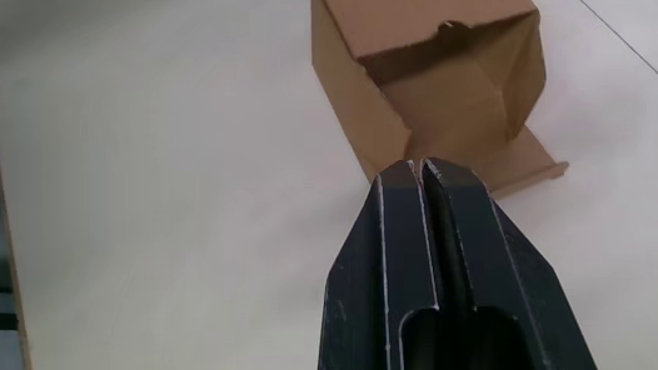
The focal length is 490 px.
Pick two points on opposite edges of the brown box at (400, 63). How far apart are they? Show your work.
True size ≈ 12.7 cm
Edges: (321, 78), (540, 39)
Size in the image = √((540 - 321)² + (78 - 39)²) = 222 px
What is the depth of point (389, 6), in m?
0.247
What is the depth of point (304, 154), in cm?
28.5
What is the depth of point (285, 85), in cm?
31.1
